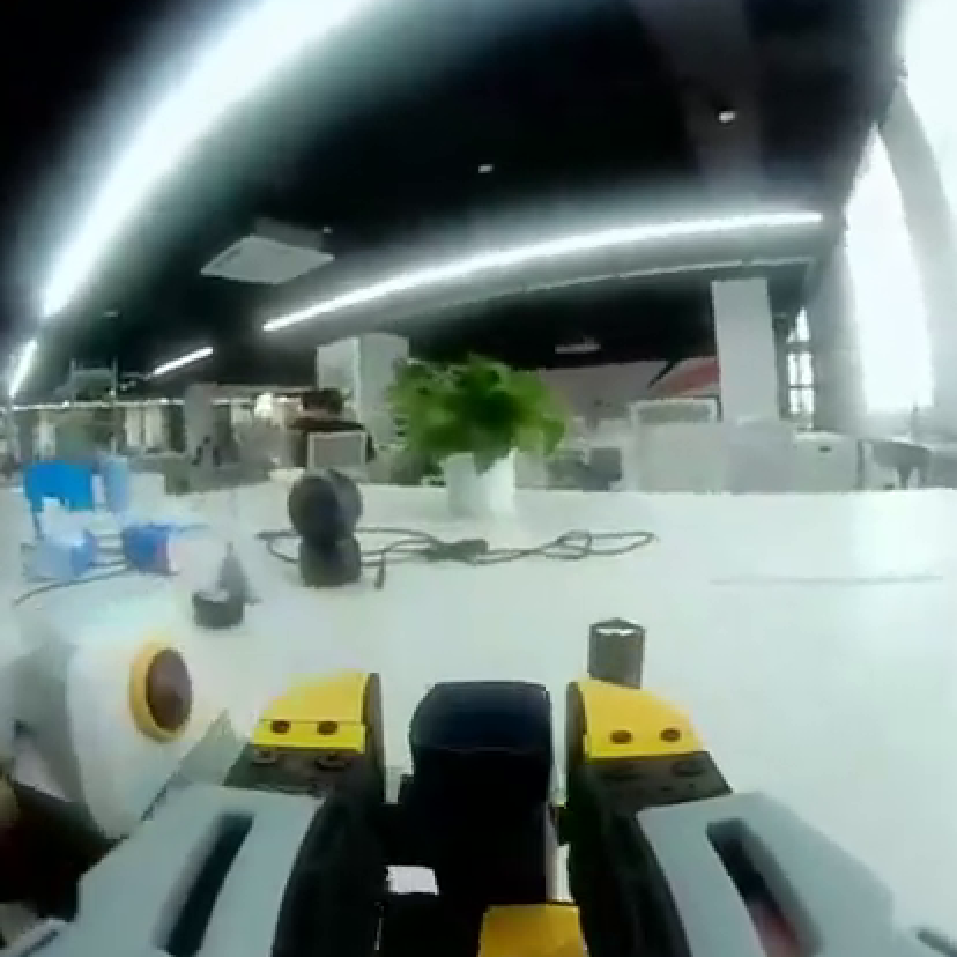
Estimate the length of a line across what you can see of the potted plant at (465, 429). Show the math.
Real span ≈ 26.6 cm
Edge pixels: (422, 463), (536, 376)
Span in the image = √((536 − 422)² + (463 − 376)²) = 143 px
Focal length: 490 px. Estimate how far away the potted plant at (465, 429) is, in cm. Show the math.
Depth = focal length × real span / span in the image = 490 × 26.6 / 143 = 91.1 cm
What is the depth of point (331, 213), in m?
3.156
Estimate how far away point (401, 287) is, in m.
4.249
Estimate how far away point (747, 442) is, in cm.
140.8
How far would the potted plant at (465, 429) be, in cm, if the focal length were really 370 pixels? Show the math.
Depth = focal length × real span / span in the image = 370 × 26.6 / 143 = 68.8 cm
